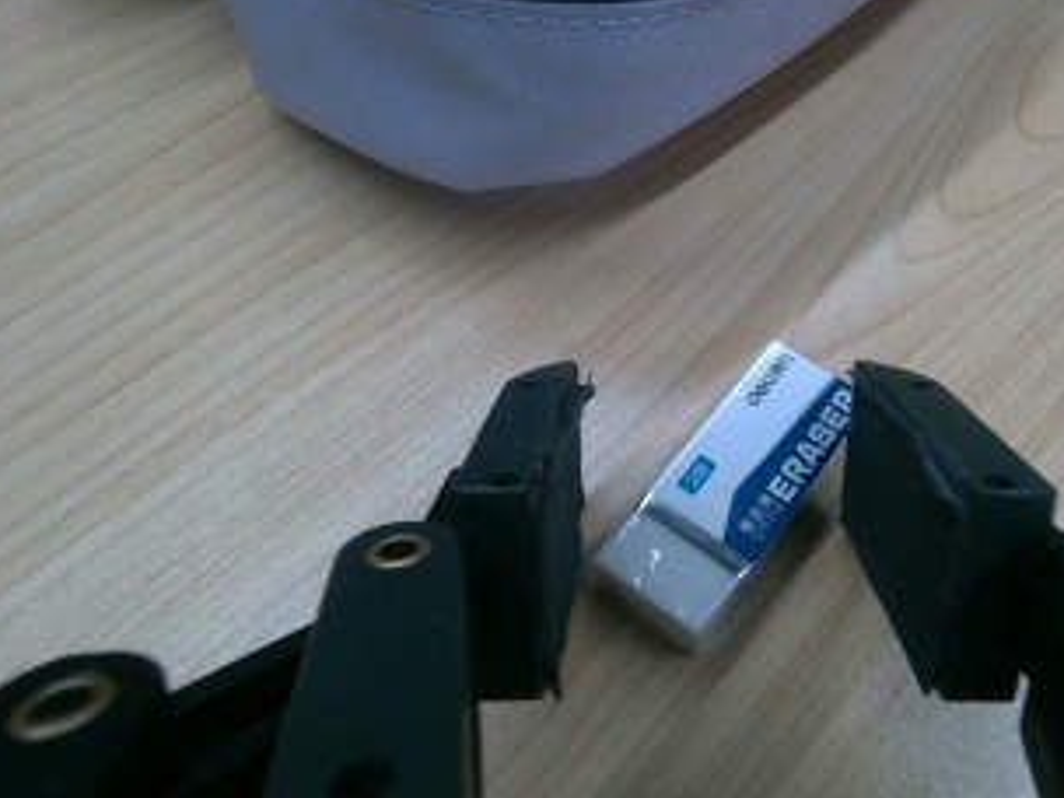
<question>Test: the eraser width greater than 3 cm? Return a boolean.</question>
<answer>False</answer>
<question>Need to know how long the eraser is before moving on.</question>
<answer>~4.0 cm.</answer>
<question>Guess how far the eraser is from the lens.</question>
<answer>~10.4 cm.</answer>
